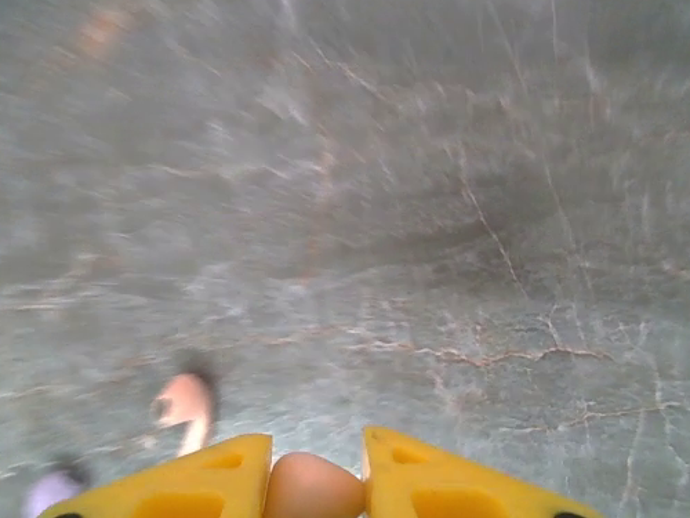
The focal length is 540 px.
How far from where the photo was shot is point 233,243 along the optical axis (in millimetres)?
160

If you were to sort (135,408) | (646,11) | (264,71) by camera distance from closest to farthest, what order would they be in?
(646,11)
(264,71)
(135,408)

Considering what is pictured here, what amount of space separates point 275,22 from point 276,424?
4.63 inches

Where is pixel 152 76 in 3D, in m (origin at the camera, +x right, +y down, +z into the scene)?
(-0.059, -0.056, 0.161)

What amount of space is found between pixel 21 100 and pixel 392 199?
0.13m

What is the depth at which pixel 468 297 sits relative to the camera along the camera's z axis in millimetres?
147

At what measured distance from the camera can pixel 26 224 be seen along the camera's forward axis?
177 mm

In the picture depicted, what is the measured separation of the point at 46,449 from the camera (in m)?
0.18

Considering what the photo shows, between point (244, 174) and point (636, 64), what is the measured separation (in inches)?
4.15

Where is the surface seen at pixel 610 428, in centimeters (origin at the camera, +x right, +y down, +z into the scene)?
(6.8, 4.3, 14.2)

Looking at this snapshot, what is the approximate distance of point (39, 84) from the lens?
17.1 cm

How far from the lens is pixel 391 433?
0.290 ft

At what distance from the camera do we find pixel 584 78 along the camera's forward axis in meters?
0.14

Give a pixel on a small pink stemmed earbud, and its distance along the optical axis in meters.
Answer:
(311,497), 0.087 meters

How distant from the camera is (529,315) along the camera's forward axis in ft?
0.47

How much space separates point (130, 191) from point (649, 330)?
0.15 metres

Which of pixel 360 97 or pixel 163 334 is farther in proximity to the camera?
pixel 163 334

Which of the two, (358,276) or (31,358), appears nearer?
(358,276)
